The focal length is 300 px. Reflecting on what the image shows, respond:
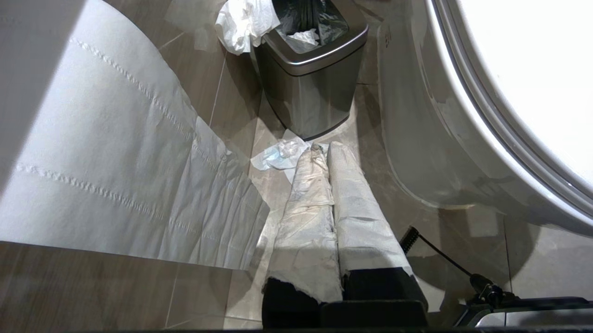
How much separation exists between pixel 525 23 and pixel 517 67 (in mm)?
58

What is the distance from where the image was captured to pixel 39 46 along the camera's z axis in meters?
0.11

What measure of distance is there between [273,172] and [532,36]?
60.0cm

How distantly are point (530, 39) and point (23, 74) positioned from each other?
1.365 feet

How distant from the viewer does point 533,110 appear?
0.29m

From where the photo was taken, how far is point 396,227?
0.74m

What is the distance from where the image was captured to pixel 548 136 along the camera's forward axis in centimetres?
28.4

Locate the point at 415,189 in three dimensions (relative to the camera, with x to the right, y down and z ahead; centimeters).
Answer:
(28.1, 4.2, 72.0)

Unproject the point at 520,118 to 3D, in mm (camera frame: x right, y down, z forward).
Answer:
(216, -53, 290)

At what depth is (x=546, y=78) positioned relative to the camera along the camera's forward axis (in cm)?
30.2

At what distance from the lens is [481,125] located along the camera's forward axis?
324 millimetres

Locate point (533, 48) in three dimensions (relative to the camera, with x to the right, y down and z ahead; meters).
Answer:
(0.246, -0.130, 0.311)

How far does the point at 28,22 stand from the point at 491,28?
384 millimetres

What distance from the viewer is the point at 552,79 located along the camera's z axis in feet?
0.99

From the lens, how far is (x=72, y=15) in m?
0.12

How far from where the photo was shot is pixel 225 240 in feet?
1.08
